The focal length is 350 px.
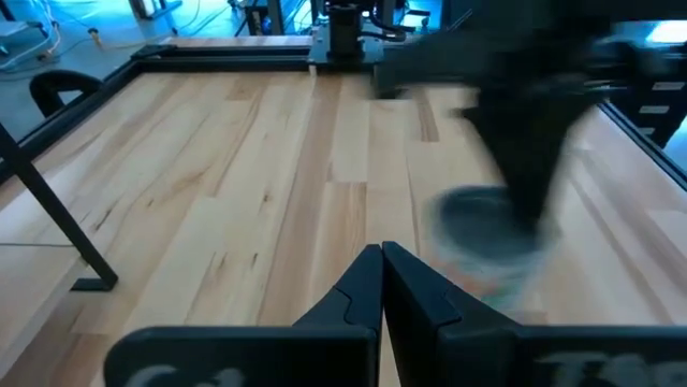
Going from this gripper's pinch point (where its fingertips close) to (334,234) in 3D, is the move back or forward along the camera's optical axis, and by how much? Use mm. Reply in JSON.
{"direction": "forward", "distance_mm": 205}

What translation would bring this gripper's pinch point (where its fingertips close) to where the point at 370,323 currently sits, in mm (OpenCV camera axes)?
(-6, 2, -51)

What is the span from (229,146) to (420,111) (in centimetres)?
25.7

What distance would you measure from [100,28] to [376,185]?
4233mm

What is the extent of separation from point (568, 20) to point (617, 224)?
0.24 meters

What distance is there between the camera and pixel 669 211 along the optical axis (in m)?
0.33

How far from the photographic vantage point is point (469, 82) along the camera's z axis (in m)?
0.14

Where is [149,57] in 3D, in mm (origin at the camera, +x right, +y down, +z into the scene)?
(-350, -247, 612)

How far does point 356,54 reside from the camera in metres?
0.57

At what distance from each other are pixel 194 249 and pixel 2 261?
0.412 ft

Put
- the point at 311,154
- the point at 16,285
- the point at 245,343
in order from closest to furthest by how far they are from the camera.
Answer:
the point at 245,343 → the point at 16,285 → the point at 311,154

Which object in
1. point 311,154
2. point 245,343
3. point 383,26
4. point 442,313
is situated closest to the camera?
point 245,343

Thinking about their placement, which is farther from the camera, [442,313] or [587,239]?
[587,239]

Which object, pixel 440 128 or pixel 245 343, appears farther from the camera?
pixel 440 128

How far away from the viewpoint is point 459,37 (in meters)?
0.14

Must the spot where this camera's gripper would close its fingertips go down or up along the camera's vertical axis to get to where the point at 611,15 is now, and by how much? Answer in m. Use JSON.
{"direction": "up", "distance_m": 0.101}

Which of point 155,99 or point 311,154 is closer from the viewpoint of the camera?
point 311,154

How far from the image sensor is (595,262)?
28.3 centimetres

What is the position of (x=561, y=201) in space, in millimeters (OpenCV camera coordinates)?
(212, 5, 340)

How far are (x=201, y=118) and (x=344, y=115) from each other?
0.20 metres

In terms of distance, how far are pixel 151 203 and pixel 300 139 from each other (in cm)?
18.1

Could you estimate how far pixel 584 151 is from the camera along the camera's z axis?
402 mm

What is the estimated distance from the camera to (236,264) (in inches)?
11.50

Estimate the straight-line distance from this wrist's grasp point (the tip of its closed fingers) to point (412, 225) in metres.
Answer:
0.22

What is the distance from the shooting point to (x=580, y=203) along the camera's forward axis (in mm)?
336

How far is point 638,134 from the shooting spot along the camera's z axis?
0.42 metres

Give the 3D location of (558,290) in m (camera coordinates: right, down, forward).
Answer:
(0.163, 0.072, 0.265)
